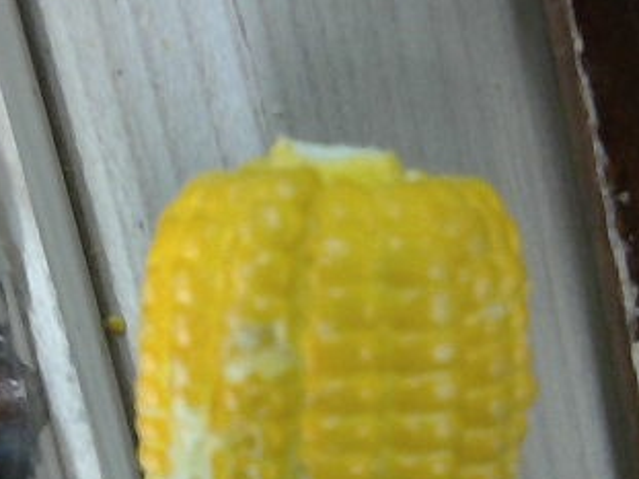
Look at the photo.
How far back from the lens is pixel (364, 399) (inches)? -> ~4.2 inches
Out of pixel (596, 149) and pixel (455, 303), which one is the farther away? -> Pixel (596, 149)
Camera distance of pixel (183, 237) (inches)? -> ~4.5 inches
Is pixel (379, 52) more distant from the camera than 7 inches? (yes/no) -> Yes
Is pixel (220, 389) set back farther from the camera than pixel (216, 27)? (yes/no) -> No
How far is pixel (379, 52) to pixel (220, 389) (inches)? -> ~6.5 inches
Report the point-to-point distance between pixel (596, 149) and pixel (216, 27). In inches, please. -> ~4.6 inches
